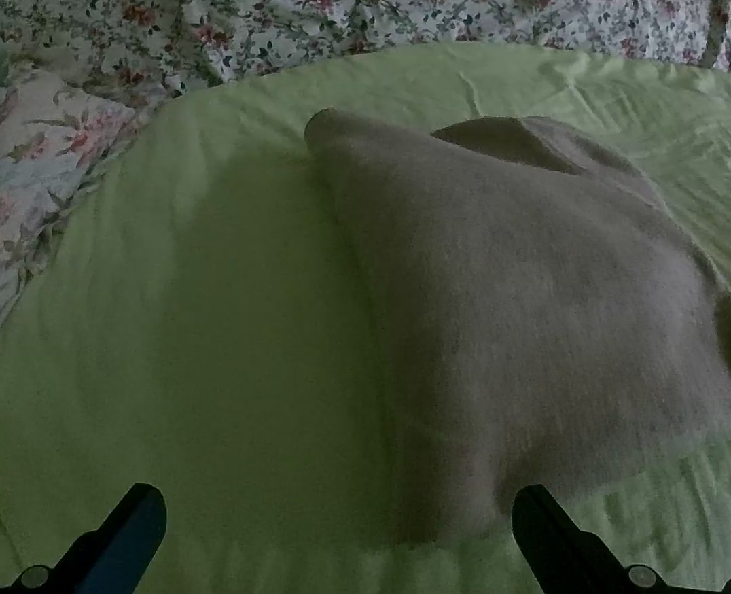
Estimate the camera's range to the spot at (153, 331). 26.6 centimetres
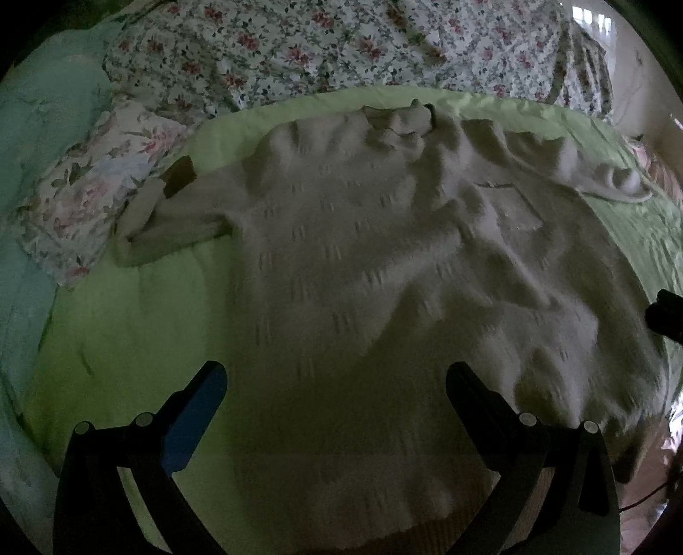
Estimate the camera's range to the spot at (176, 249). 27.2 centimetres
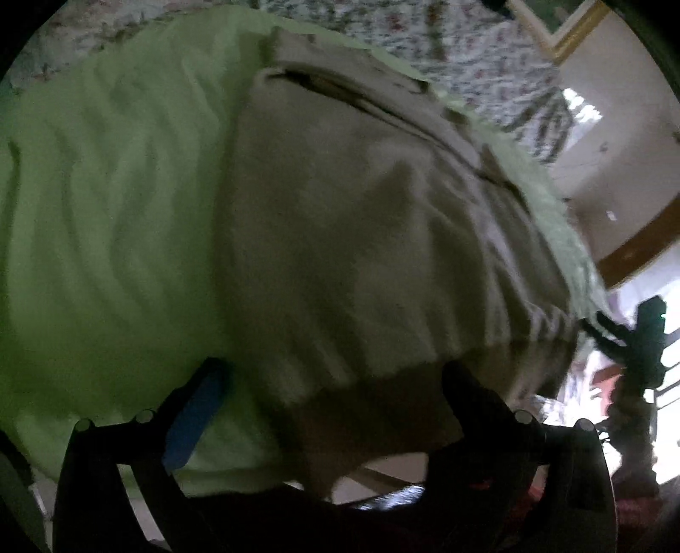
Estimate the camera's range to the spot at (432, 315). 16.1 centimetres
